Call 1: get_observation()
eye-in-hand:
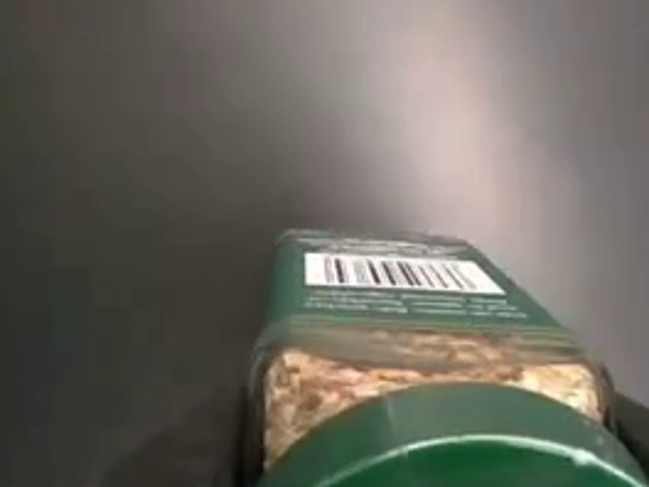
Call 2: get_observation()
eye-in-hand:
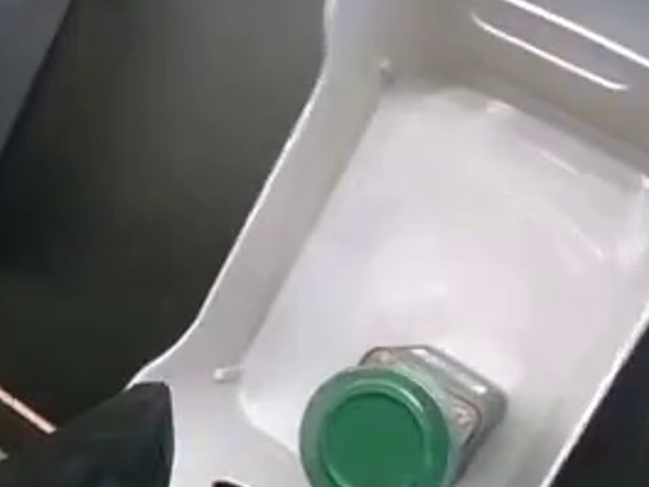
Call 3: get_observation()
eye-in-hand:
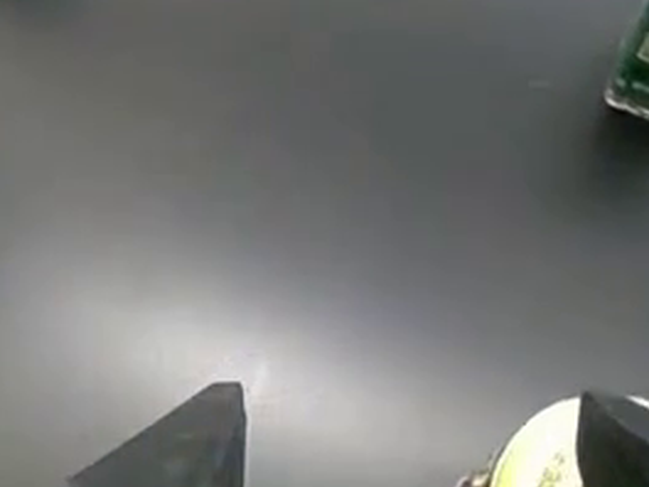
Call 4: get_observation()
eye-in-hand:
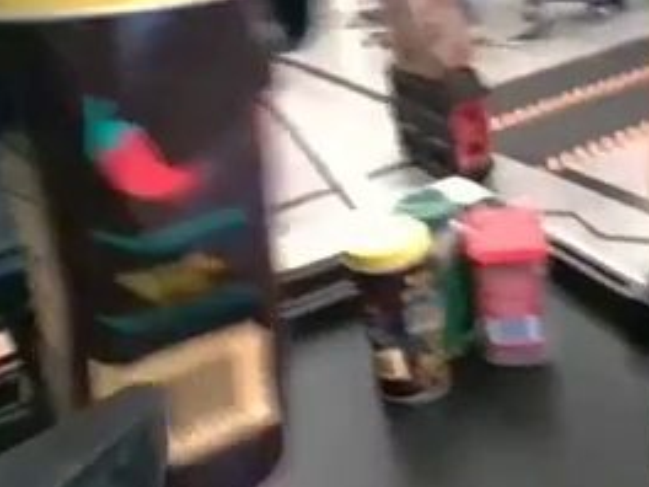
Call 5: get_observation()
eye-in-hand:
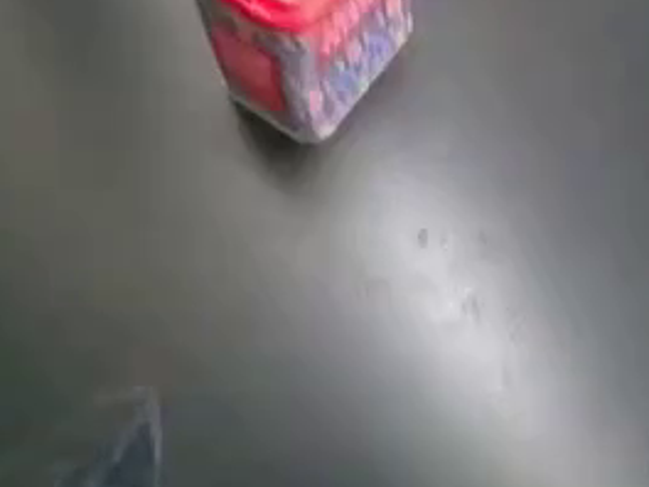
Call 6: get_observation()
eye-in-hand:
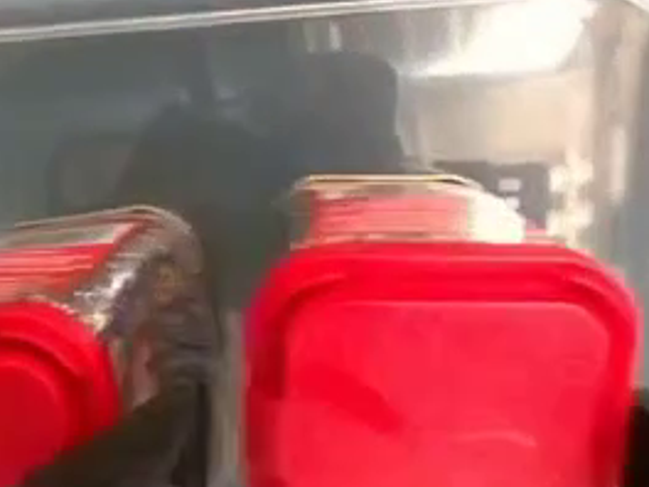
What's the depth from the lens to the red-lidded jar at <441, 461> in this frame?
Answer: About 93 millimetres
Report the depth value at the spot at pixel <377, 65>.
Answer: About 174 millimetres
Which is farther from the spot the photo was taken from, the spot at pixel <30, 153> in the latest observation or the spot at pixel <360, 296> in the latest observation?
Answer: The spot at pixel <30, 153> in the latest observation
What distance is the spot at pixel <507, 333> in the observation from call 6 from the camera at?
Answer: About 91 millimetres
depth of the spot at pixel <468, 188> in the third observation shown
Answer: About 307 millimetres
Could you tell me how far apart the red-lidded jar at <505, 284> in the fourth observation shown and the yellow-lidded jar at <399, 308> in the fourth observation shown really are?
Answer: About 70 millimetres
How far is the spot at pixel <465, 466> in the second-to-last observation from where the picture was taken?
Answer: About 258 millimetres
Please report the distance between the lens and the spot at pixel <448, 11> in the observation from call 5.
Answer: About 308 millimetres
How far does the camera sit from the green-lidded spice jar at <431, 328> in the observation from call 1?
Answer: About 106 millimetres
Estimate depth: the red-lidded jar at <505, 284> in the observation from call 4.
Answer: About 499 millimetres
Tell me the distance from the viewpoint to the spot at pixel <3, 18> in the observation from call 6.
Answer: About 171 millimetres
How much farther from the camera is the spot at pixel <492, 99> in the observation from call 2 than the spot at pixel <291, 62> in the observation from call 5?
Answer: 87 millimetres
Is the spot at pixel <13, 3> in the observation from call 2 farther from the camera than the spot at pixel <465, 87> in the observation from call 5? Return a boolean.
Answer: True
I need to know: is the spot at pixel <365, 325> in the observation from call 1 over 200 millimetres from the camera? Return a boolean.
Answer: False
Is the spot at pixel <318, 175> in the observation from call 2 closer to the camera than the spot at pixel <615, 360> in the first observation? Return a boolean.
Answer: False
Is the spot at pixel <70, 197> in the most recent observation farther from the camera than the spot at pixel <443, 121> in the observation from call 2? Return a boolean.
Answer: False
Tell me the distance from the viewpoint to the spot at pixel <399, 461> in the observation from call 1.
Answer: About 72 millimetres
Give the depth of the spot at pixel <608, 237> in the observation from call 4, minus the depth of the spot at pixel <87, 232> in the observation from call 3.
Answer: 2193 millimetres
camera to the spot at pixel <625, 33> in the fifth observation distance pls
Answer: About 301 millimetres
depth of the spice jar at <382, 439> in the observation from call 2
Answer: About 219 millimetres
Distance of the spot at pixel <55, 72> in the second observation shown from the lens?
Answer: About 397 millimetres
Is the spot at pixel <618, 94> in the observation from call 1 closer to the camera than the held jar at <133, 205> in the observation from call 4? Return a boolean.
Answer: False
